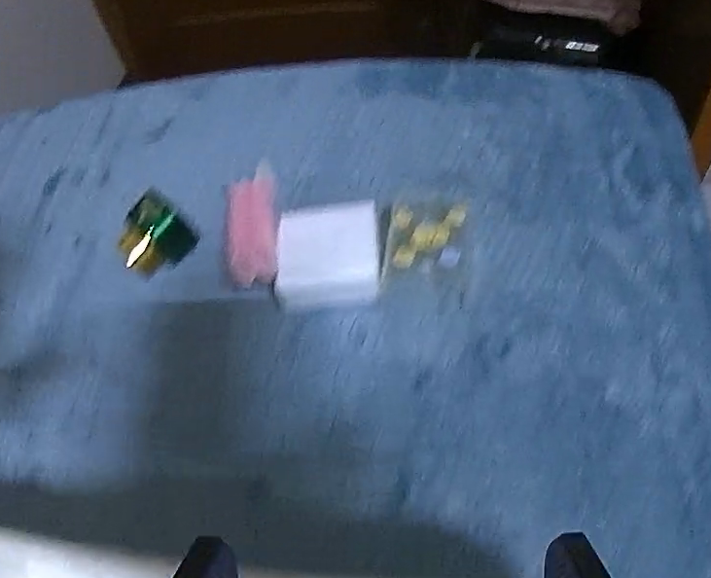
Comparing how far the surface at (641, 300) and the surface at (649, 15) are from the camera, the farther is the surface at (649, 15).
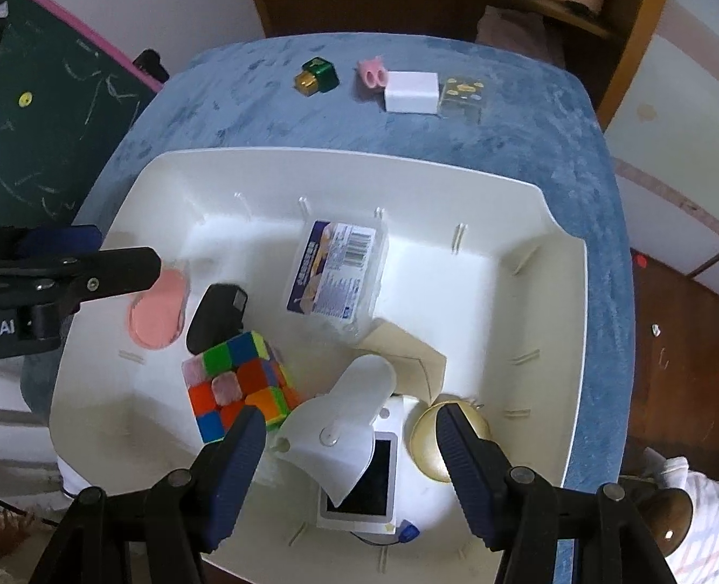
Comparing how far the surface at (629, 372) and the surface at (313, 141) are from the camera, the farther is the surface at (313, 141).
